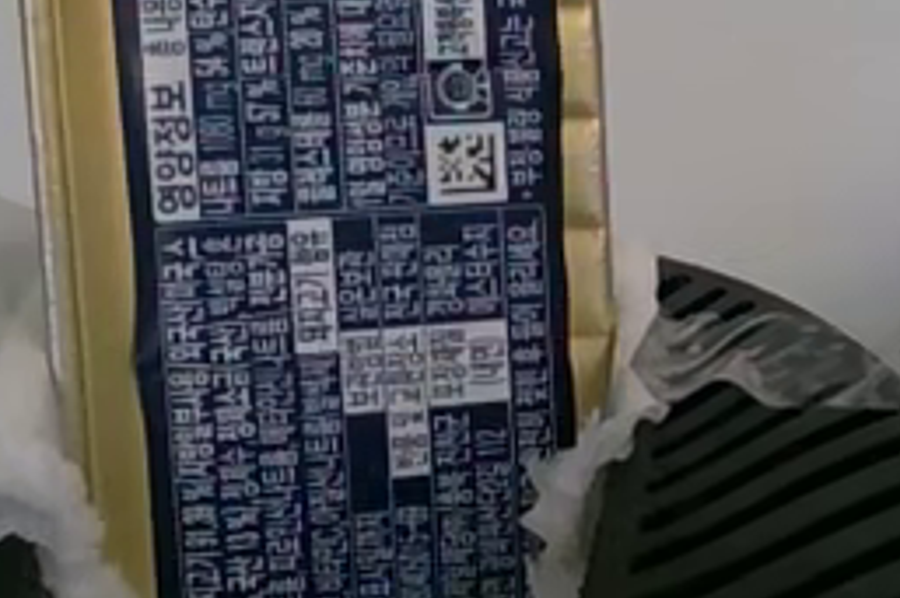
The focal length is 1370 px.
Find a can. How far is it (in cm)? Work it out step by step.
Location: (351, 159)
Opposite edges: (51, 303), (619, 247)
Span in the image = sqrt((619 - 51)^2 + (303 - 247)^2) = 571 px
Actual span: about 4.4 cm
Distance from the camera = focal length * actual span / span in the image = 1370 * 4.4 / 571 = 10.6 cm
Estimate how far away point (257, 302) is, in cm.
10.4
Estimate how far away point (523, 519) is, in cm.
10.9
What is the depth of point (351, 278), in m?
0.105
